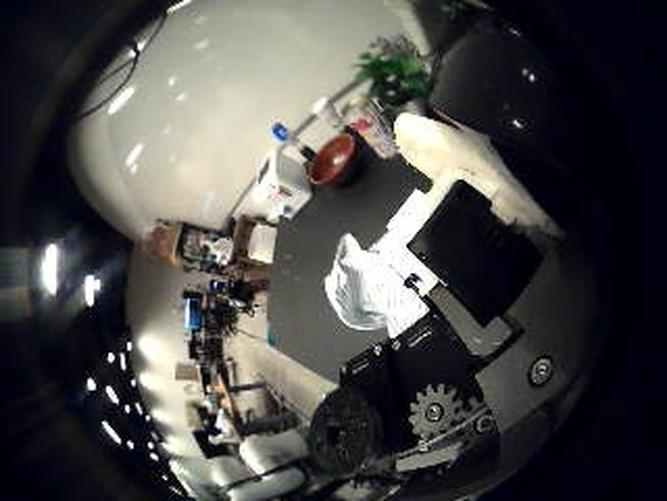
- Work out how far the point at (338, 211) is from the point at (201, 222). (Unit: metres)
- 1.93m
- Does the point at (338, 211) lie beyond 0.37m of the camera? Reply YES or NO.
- YES
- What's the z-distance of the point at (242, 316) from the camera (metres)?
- 3.01m
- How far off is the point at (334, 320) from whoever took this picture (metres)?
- 0.40m
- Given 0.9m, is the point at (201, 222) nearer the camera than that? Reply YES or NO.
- NO
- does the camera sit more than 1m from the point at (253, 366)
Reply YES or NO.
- YES
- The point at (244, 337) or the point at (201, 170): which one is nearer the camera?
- The point at (201, 170)
